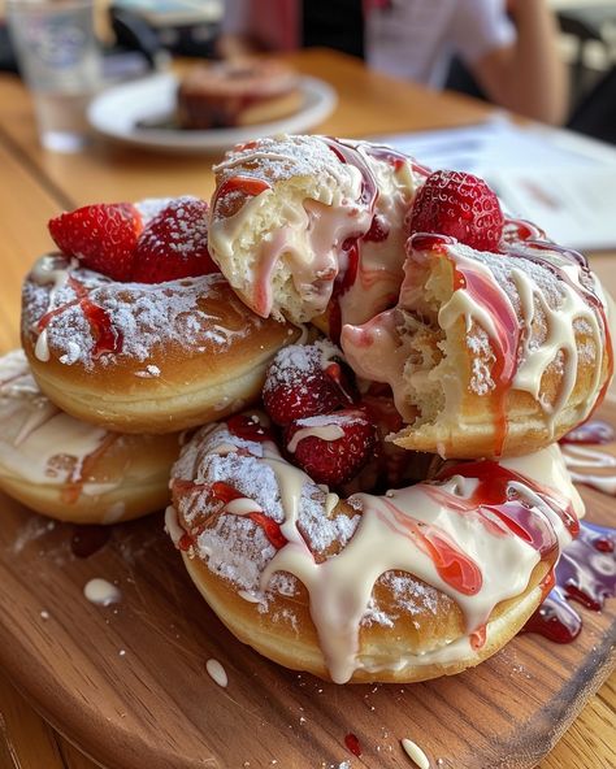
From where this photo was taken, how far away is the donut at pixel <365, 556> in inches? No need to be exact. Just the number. 13
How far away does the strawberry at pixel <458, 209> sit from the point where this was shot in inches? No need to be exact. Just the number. 14
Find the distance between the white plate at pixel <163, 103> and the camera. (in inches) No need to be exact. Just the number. 33
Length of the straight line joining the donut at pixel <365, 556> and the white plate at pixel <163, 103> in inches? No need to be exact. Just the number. 22
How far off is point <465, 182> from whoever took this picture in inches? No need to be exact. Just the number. 14
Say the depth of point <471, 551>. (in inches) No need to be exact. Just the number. 13
